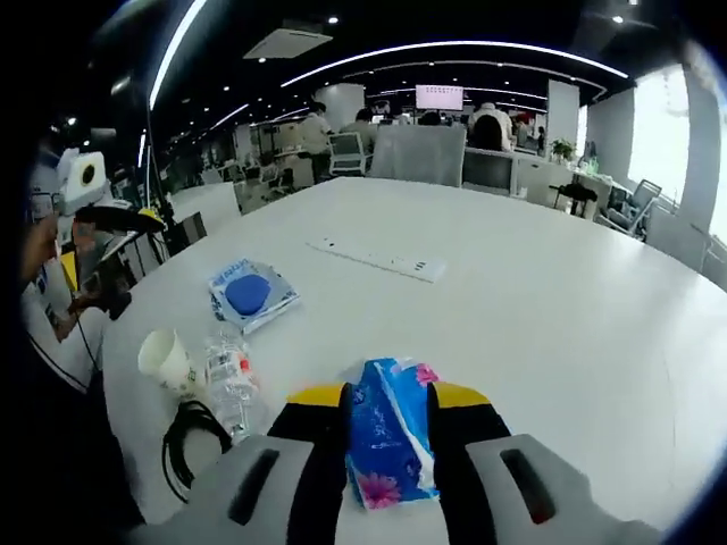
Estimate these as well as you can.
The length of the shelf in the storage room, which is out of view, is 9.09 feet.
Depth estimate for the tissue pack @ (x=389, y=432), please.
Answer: ~16 centimetres
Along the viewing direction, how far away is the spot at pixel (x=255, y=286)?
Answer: ~38 centimetres
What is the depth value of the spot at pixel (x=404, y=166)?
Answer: ~109 centimetres
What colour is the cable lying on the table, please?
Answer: Black
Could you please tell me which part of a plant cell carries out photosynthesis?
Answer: The chloroplast
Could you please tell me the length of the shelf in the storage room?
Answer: 9.09 feet
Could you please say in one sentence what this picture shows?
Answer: A gripper holds a blue packet with pink flowers over a white table in an office.
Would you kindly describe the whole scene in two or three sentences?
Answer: In a wide, curved view of an office with a dark ceiling and bright strip lights, a gripper holds a floral packet above a large white table. A paper cup, a clear plastic bottle, a black cable, another packet with a blue object on it and a long white strip lie on the table. Chairs, desks and several people can be seen in the background.
